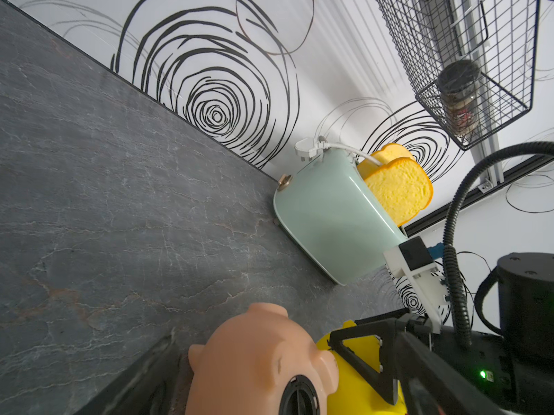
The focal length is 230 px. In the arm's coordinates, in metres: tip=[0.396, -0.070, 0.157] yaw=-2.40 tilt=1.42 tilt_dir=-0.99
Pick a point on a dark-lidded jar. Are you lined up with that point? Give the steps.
Dark-lidded jar: pixel (457, 82)
Spot straight below the gripper: (127, 410)
Offset right in the image ≈ 0.119 m
Offset up in the image ≈ 0.264 m
Image right, in the arm's axes = (cos(yaw), sin(yaw)) = (cos(-2.40), sin(-2.40)) = (-0.737, -0.675)
Image up, in the arm's axes = (-sin(yaw), cos(yaw)) = (0.675, -0.737)
Move = offset right · image right + offset up · image up = 0.119 · (-0.737, -0.675) + 0.264 · (0.675, -0.737) = (0.090, -0.275) m
New position = tip + move = (0.396, -0.070) + (0.090, -0.275) = (0.486, -0.345) m
Distance to move = √(0.090² + (-0.275)²) = 0.289 m
Lined up (within 0.02 m)? 0.289 ≥ 0.02, so no
